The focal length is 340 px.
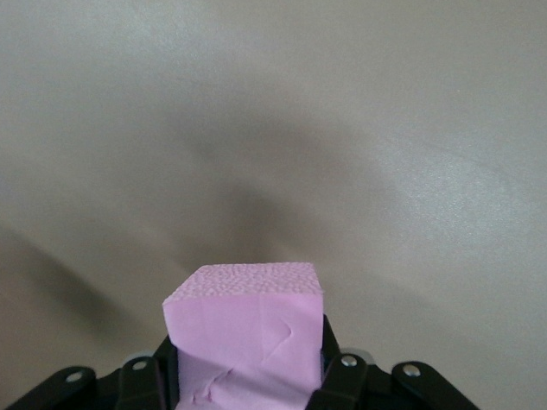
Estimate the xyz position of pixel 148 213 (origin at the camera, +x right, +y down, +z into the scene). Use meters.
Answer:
(-0.107, 0.007, 0.285)

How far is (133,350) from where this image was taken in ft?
1.012

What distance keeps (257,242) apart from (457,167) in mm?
157

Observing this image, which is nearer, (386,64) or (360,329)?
(386,64)

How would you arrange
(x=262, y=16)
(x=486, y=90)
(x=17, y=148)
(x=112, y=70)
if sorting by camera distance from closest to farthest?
(x=486, y=90) < (x=262, y=16) < (x=112, y=70) < (x=17, y=148)

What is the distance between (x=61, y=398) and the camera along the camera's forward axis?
95mm

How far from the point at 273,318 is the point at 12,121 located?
31.5 cm

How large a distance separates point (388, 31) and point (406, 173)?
0.098m

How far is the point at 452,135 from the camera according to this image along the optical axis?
229mm

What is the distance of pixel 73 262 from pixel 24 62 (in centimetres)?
18.0

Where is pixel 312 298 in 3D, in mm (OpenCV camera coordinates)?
(14, 34, 121)

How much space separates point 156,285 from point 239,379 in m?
0.191

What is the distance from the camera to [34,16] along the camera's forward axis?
28.0cm

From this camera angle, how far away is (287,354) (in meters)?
0.124

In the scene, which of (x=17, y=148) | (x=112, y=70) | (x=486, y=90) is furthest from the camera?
(x=17, y=148)

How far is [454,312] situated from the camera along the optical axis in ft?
0.808

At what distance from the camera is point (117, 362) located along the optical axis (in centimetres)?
31.4

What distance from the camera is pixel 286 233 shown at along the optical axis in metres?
0.263

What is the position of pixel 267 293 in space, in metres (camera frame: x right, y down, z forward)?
(-0.002, 0.032, 0.122)

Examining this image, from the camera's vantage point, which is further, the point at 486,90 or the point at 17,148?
the point at 17,148

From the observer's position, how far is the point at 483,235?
0.770 ft

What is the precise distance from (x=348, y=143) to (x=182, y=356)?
0.180m

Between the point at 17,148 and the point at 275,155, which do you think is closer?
the point at 275,155
